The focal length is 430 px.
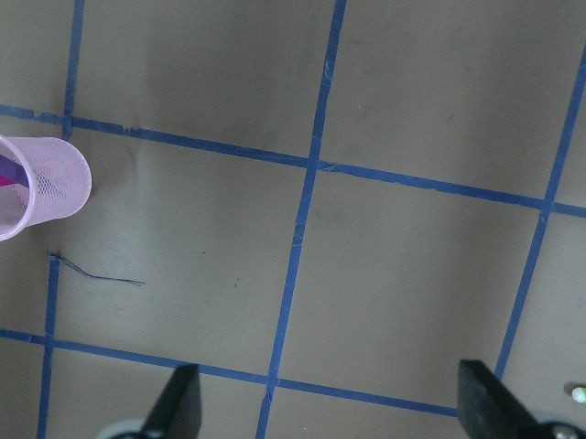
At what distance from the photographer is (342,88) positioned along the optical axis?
1.346 feet

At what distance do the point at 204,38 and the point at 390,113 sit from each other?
0.630ft

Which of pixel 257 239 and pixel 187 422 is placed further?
pixel 257 239

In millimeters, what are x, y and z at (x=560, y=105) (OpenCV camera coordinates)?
(255, -110, 407)

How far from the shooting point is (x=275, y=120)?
0.417 metres

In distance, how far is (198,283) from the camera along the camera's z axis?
449 millimetres

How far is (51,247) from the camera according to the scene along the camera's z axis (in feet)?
1.462

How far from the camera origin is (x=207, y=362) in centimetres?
46.4

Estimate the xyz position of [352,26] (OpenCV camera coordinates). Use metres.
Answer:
(0.054, -0.182, 0.400)

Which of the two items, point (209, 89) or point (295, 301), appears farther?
point (295, 301)

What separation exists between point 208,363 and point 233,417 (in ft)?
0.229

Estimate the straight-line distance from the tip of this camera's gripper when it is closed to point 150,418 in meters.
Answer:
0.069

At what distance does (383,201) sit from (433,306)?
0.125 m

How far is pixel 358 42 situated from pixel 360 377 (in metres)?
0.345

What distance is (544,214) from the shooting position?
42.6 centimetres

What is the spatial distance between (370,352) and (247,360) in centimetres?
13.3

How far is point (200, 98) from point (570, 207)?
38.3cm

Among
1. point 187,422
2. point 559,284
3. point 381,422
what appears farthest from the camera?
point 381,422

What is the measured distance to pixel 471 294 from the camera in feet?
1.454

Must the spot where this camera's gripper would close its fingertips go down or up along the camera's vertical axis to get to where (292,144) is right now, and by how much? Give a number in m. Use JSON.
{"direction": "up", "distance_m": 0.131}

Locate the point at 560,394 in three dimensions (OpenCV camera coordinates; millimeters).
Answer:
(289, 191, 460)

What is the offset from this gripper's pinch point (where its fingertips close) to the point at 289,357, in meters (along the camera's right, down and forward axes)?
(-0.017, 0.091, 0.301)

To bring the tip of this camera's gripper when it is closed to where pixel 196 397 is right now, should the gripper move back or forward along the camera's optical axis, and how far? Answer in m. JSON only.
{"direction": "back", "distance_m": 0.019}

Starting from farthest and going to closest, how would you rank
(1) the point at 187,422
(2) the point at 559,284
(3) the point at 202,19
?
(2) the point at 559,284
(3) the point at 202,19
(1) the point at 187,422

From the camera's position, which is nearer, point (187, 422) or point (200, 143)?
point (187, 422)

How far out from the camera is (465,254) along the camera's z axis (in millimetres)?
436

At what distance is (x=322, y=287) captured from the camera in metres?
0.446
